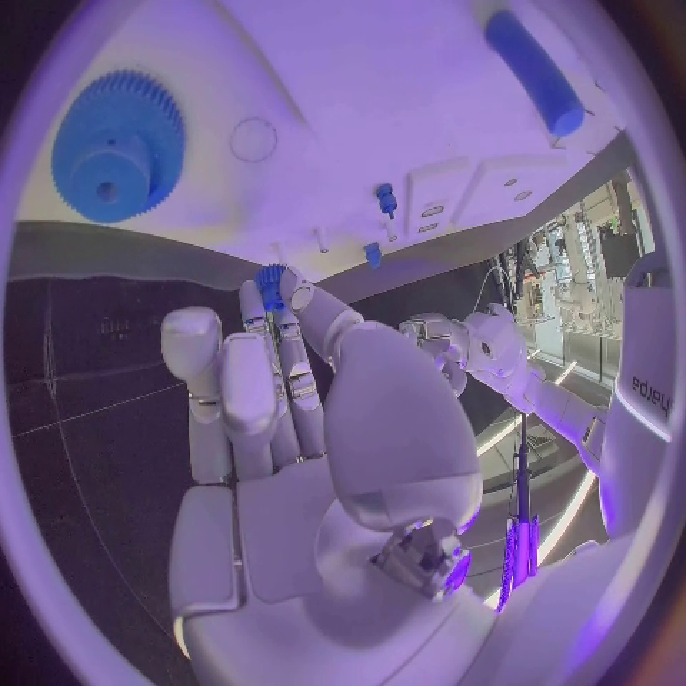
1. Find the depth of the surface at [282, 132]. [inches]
It's roughly 2.8 in from the lens.
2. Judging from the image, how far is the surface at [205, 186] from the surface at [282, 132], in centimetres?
My estimate is 5.1 cm.
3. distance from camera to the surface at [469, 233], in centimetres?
Its depth is about 26.3 cm.
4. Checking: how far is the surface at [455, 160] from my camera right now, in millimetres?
104 mm or so.
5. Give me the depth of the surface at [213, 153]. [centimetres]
It's roughly 6.5 cm from the lens.
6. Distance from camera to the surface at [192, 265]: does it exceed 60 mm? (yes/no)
Yes.
